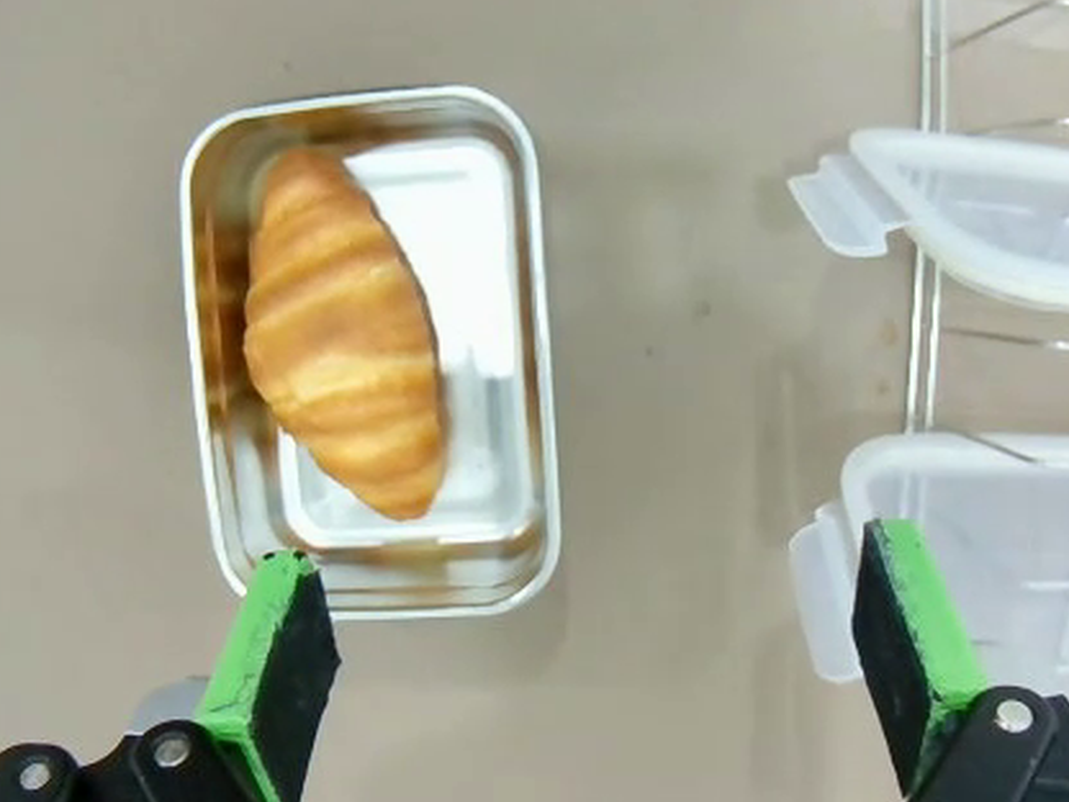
<question>Could you estimate how far the croissant at (337, 325) is from the camera?
Options: 64.8 in | 12.7 in | 37.6 in | 21.9 in</question>
<answer>12.7 in</answer>
<question>i wonder if the croissant at (337, 325) is wider than 1 in
Options: Yes | No</question>
<answer>Yes</answer>
<question>The croissant at (337, 325) — how long is it?
Options: 9.4 in | 16.7 in | 5.3 in</question>
<answer>5.3 in</answer>
